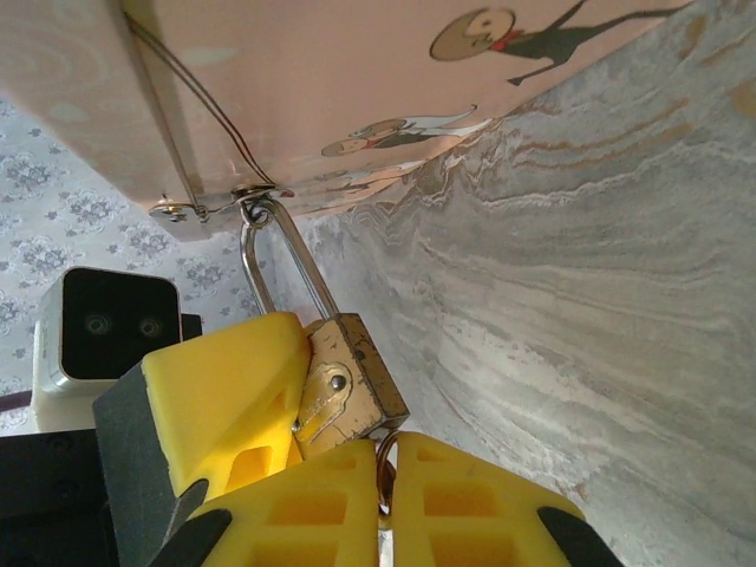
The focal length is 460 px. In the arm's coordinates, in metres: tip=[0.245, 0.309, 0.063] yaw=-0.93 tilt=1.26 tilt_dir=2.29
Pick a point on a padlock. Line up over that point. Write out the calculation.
Padlock: pixel (352, 401)
Where the gripper would land: (569, 405)
Gap right in the image ≈ -0.008 m
Gap up in the image ≈ 0.010 m
Image right, in the arm's axes = (cos(yaw), sin(yaw)) = (cos(-0.93), sin(-0.93)) = (0.598, -0.802)
Image up, in the arm's axes = (-sin(yaw), cos(yaw)) = (0.802, 0.598)
Move = gap right × image right + gap up × image up = -0.008 × (0.598, -0.802) + 0.010 × (0.802, 0.598) = (0.003, 0.012) m
New position = tip + move = (0.245, 0.309) + (0.003, 0.012) = (0.248, 0.321) m
Length of the move = √(0.003² + 0.012²) = 0.012 m
Lined up before the move (within 0.02 m)? 0.012 < 0.02, so yes
